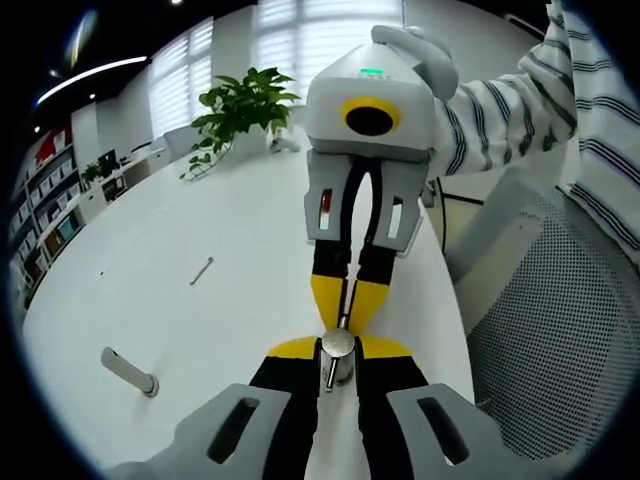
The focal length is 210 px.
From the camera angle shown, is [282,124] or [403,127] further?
[282,124]

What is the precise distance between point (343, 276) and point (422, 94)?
0.11 meters

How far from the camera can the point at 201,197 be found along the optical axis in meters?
0.43

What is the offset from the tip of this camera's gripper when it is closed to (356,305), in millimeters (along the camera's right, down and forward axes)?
(10, -21, 12)

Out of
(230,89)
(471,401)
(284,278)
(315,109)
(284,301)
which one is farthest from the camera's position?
(230,89)

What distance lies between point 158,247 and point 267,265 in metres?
0.23

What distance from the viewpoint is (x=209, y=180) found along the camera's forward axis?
0.53m

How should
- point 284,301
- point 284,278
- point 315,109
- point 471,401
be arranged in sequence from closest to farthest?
point 315,109
point 471,401
point 284,301
point 284,278

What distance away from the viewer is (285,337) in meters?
0.18

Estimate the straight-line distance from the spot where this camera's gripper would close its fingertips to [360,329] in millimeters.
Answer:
19

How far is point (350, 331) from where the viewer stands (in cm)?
12.9

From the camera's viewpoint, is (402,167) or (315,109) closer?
(315,109)

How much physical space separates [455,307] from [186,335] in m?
0.29

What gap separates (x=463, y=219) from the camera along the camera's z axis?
6.043 feet

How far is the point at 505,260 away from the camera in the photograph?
0.20 meters

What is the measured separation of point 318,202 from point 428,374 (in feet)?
0.55

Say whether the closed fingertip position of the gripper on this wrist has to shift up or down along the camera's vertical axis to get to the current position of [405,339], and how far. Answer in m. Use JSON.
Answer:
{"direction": "down", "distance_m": 0.030}

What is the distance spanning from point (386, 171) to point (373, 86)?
64 millimetres

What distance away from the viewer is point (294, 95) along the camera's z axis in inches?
24.17

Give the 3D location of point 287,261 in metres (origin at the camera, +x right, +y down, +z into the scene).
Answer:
(-0.060, 0.021, 0.263)

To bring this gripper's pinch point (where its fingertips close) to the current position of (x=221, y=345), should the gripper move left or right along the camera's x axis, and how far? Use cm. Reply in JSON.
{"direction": "left", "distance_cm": 11.2}

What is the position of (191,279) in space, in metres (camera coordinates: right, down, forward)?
(-0.188, 0.045, 0.230)

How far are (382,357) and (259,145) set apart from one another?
824 millimetres

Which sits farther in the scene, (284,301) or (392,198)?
(284,301)

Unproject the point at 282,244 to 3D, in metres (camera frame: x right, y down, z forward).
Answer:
(-0.073, -0.001, 0.290)

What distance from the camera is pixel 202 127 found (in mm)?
529

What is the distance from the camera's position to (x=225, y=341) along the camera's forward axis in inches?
6.70
